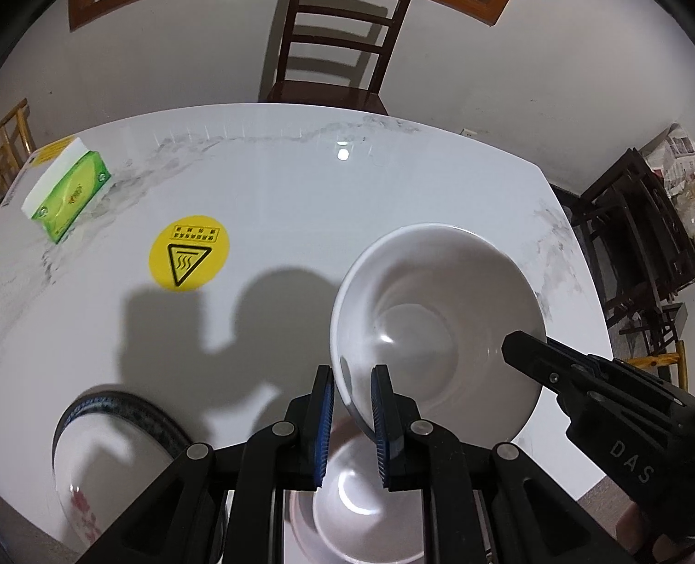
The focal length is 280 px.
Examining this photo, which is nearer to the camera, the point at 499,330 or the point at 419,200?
the point at 499,330

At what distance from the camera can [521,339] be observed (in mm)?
121

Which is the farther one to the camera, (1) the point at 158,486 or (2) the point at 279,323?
(2) the point at 279,323

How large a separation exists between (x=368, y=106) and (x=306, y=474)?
36.32 inches

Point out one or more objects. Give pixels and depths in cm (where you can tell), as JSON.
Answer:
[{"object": "green tissue box", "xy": [68, 192]}, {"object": "blue-rimmed plate", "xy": [112, 454]}, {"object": "round yellow warning sticker", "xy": [188, 254], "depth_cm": 27.4}, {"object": "wooden chair", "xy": [328, 49]}, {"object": "white marble table", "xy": [309, 196], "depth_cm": 34.0}, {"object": "large white bowl", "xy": [438, 320], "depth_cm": 16.6}]

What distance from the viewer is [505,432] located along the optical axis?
11.7cm

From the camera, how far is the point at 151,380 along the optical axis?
0.210 meters

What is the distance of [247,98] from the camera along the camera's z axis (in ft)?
2.842

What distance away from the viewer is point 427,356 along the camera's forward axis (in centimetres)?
16.3

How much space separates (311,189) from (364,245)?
103mm

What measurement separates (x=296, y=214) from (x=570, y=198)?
2.128 m

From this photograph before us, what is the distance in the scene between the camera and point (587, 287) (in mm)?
405

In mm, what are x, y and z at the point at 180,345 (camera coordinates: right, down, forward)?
(-160, 58, 232)

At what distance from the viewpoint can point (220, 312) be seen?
0.255 meters

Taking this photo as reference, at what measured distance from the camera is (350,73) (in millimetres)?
847

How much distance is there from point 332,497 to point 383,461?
17.6 centimetres

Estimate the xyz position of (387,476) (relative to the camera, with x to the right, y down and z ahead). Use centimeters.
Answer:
(1.1, 5.1, 6.2)
